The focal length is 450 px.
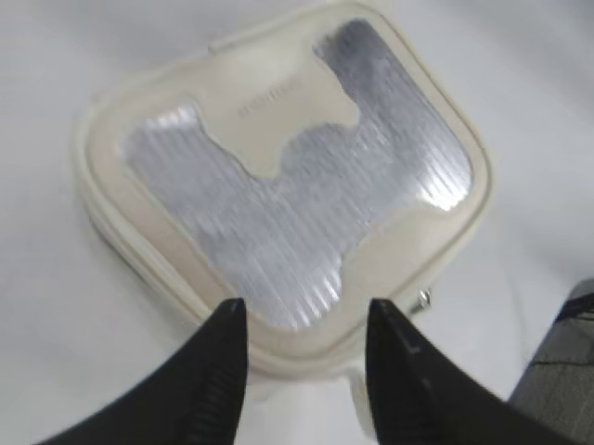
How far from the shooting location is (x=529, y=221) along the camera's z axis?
0.37 meters

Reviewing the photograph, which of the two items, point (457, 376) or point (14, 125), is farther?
point (14, 125)

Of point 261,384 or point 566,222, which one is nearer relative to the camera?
point 261,384

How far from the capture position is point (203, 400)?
7.5cm

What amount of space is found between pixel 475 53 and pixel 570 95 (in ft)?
0.34

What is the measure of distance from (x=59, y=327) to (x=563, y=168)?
0.41 meters

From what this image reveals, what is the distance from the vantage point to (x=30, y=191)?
26.6 centimetres

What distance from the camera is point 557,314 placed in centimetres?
34.9

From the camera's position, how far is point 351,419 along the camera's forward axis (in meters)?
0.27

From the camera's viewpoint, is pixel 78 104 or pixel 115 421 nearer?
pixel 115 421

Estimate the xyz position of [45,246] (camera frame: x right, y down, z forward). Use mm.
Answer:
(-143, 20, 258)

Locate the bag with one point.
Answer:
[279, 195]

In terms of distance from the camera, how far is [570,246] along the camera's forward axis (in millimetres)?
376

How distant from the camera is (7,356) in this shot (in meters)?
0.23

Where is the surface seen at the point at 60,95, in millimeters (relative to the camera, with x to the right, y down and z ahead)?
(-153, -74, 294)

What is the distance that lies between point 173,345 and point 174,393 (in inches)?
7.79

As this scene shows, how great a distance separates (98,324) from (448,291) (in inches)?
8.98

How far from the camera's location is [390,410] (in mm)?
96
